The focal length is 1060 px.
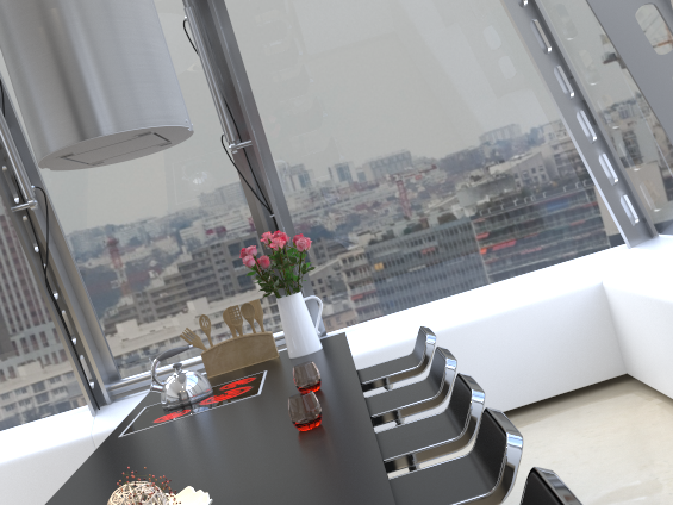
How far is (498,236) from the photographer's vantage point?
21.4 ft

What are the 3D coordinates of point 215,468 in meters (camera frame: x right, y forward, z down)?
(-0.34, 3.00, 0.61)

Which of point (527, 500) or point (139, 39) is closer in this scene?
point (527, 500)

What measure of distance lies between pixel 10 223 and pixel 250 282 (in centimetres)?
140

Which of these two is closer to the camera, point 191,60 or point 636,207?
point 191,60

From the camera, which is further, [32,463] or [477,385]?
[32,463]

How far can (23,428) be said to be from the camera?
6.48 m

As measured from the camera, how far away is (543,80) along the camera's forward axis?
6023 mm

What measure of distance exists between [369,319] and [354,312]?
0.36ft

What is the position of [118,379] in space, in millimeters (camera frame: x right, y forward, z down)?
(-1314, 6528, 771)

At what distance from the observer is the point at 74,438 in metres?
6.09

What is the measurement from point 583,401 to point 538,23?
7.25 ft

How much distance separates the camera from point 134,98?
3.95 metres

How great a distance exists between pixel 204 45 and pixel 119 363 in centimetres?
204

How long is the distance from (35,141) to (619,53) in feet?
7.58

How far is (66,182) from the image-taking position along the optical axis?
6162 mm

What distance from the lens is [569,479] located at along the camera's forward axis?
4676 mm

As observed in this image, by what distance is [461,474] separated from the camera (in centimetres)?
260

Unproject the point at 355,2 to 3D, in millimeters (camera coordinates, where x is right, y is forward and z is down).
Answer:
(111, 6009, -1404)

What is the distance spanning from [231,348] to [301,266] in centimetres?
57

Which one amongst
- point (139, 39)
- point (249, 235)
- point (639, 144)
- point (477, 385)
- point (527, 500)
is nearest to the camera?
point (527, 500)

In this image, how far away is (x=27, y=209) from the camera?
242 inches

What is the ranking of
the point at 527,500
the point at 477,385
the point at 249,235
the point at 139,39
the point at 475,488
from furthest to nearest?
the point at 249,235
the point at 139,39
the point at 477,385
the point at 475,488
the point at 527,500
